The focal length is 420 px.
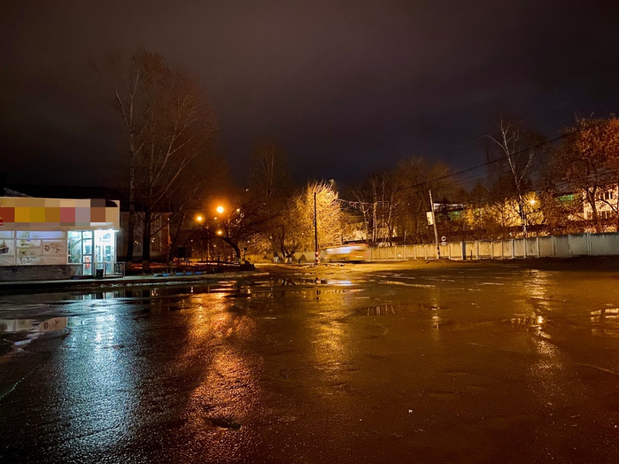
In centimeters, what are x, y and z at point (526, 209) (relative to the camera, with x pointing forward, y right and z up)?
(4652, 2400, 249)

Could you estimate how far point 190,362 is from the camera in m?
6.59

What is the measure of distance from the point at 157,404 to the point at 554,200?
42.7 m

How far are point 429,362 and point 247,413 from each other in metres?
3.02

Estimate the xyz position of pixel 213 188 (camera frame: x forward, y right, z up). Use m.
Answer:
(37.07, -8.44, 3.85)

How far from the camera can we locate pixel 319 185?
53.9 metres

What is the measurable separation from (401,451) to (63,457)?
9.34 ft

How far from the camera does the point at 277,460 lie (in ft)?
11.3

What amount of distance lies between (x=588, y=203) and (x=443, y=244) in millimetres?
16999

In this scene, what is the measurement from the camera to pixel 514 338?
7732 mm

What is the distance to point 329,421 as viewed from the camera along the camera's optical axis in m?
4.17

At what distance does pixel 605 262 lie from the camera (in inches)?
1283

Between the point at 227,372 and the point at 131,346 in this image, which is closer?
the point at 227,372

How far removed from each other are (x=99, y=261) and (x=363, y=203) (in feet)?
124

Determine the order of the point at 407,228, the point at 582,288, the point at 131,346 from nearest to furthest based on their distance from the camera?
1. the point at 131,346
2. the point at 582,288
3. the point at 407,228

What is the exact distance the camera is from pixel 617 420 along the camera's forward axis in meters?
4.05

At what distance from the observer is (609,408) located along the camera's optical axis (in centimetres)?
437

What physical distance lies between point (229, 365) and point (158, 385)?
116 centimetres

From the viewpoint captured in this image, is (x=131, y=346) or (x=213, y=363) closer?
(x=213, y=363)

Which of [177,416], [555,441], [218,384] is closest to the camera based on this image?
[555,441]

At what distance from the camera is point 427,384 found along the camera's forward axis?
5265 mm

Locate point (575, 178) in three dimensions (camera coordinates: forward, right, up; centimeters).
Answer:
(3714, 2351, 473)

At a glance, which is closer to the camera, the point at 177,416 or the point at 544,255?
the point at 177,416
